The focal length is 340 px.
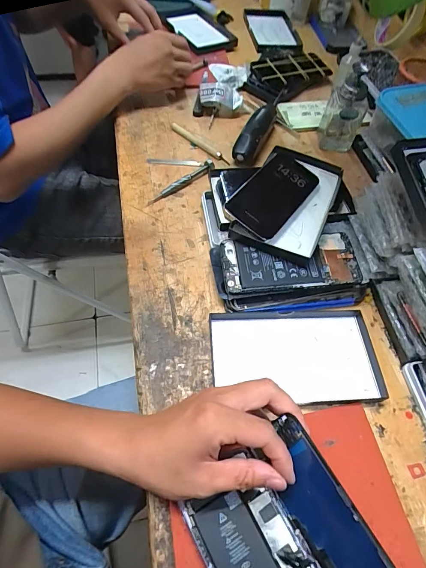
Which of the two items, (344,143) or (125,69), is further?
(344,143)

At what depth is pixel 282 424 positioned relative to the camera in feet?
0.892

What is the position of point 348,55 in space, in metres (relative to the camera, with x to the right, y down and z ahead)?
(0.221, -0.372, 0.550)

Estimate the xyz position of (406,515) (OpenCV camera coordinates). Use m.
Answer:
(0.174, 0.208, 0.302)

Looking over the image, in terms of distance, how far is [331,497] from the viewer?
1.041ft

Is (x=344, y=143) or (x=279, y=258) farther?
(x=344, y=143)

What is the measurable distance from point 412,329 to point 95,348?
92.7 cm

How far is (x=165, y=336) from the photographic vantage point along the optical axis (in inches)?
14.66

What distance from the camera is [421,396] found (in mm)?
351

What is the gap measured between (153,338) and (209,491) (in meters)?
0.163

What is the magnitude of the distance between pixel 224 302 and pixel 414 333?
0.679 feet

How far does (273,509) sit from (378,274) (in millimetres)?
278

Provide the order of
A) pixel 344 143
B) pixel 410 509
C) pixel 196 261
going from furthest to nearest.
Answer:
pixel 344 143 → pixel 196 261 → pixel 410 509

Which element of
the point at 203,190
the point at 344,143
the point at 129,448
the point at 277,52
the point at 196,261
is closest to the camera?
the point at 129,448

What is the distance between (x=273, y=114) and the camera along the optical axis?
54.4 centimetres

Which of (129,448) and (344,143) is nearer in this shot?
(129,448)

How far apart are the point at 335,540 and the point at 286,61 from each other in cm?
66.8

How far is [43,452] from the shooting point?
0.932ft

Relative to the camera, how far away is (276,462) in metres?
0.259

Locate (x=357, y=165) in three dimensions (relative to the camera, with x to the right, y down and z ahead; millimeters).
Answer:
(227, -187, 530)

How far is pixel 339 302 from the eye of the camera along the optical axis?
0.400 meters

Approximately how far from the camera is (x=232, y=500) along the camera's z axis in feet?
0.947

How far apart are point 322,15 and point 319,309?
2.105ft
